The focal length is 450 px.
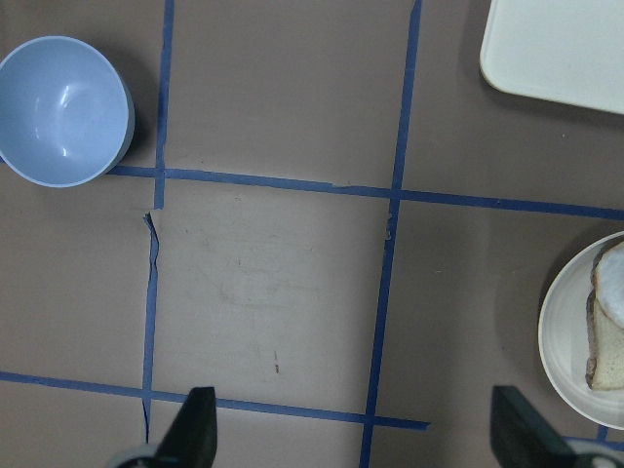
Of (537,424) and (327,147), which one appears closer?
(537,424)

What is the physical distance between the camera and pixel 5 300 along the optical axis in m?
0.488

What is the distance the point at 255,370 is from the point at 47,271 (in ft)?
0.808

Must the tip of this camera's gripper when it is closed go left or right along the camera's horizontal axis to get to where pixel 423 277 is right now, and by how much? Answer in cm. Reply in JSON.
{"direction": "right", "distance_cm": 9.9}

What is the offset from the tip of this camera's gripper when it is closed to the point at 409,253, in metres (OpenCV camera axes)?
(0.084, -0.040, 0.300)

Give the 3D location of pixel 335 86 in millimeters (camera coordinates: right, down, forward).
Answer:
(21, -148, 448)

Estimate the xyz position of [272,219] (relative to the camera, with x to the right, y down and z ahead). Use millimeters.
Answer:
(-43, -16, 464)

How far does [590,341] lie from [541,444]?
1.318 ft

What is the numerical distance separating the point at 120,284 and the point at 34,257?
3.81 inches

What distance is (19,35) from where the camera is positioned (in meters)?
0.459

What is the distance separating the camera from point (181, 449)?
112 millimetres

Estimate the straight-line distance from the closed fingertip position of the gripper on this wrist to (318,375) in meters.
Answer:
0.331

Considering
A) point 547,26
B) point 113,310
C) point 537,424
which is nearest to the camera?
point 537,424

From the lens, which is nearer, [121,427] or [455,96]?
[455,96]

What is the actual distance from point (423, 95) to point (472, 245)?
0.157 metres

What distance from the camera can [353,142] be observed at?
0.452 m

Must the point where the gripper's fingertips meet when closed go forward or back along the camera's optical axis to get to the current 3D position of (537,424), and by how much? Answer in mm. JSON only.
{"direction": "back", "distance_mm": 41}

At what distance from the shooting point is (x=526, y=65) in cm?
43.3

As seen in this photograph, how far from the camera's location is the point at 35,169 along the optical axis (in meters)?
0.434

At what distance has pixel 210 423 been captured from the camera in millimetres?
139

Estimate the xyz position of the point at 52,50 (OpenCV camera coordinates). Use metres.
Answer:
(-0.244, -0.173, 0.418)

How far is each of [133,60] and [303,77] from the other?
173 mm

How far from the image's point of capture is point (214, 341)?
481 mm

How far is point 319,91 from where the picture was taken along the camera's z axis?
1.473 ft

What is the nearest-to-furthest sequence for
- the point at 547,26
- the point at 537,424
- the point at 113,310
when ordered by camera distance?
the point at 537,424, the point at 547,26, the point at 113,310

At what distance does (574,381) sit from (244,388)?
0.338 m
